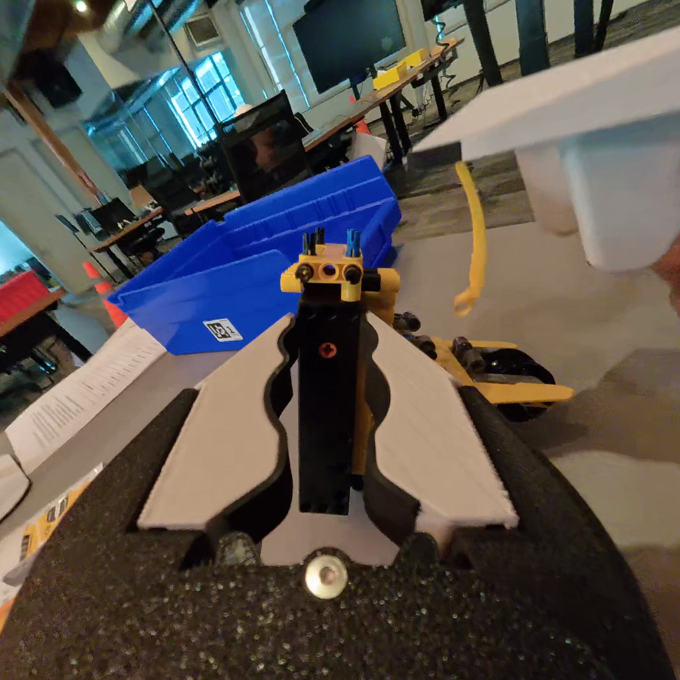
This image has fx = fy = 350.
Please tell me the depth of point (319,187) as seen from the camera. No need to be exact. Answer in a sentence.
The z-distance from the camera to point (319,187) is 0.44 meters.

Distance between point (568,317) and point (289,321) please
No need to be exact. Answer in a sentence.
The actual distance between point (568,317) and point (289,321) is close to 0.20 meters.

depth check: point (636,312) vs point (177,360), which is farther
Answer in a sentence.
Of point (636,312) and point (177,360), the camera is farther from point (177,360).

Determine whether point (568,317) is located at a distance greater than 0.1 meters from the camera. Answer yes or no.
Yes

